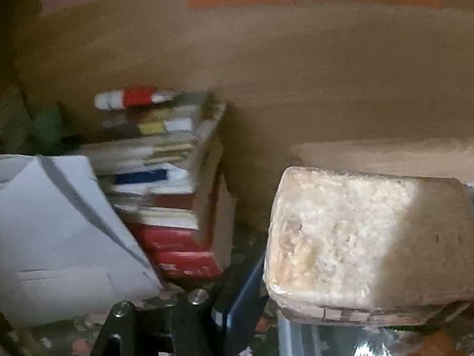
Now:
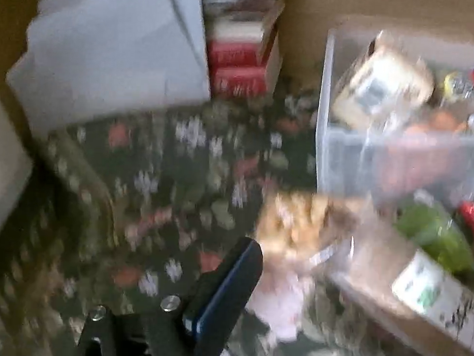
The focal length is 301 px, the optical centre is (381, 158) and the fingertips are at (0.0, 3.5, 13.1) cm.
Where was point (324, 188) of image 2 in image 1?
out of view
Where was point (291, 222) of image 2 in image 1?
out of view
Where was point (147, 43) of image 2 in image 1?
[68, 246]
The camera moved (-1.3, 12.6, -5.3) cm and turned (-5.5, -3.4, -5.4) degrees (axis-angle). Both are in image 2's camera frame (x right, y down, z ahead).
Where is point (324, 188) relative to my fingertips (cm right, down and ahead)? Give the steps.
In image 1: out of view, so can't triangulate
Depth by eye ≈ 18.2 cm
Right of the camera = (x - centre x) × depth / focal length = (324 - 381) × 18.2 / 301 = -3.4 cm
Down from the camera = (y - centre y) × depth / focal length = (188 - 158) × 18.2 / 301 = 1.8 cm
From the fingertips = (right, down, depth) - fingertips = (-3.4, 1.8, 18.2) - (0.0, 3.5, 13.1) = (-3.4, -1.7, 5.1) cm
Between the fingers? no
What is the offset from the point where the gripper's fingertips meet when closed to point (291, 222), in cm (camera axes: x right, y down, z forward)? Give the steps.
In image 1: out of view, so can't triangulate
Depth by eye ≈ 16.1 cm
Right of the camera ≈ -5.0 cm
Down from the camera ≈ 3.6 cm
From the fingertips = (right, down, depth) - fingertips = (-5.0, 3.6, 16.1) - (0.0, 3.5, 13.1) = (-5.0, 0.1, 3.0) cm
Between the fingers? no
